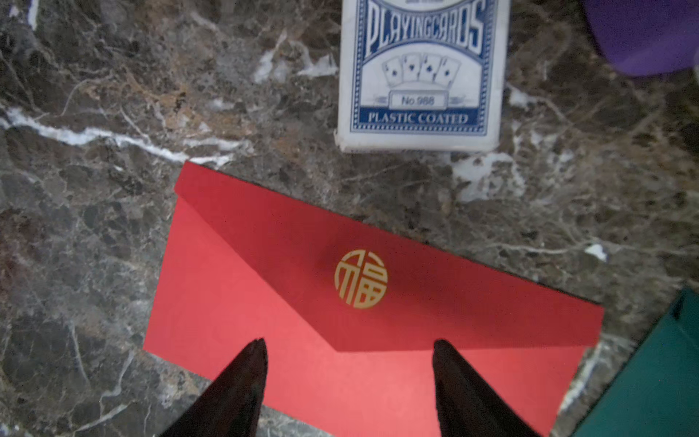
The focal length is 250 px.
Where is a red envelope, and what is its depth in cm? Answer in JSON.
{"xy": [350, 296], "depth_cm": 12.0}
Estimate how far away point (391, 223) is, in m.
0.125
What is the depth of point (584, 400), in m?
0.118
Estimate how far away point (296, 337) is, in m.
0.136
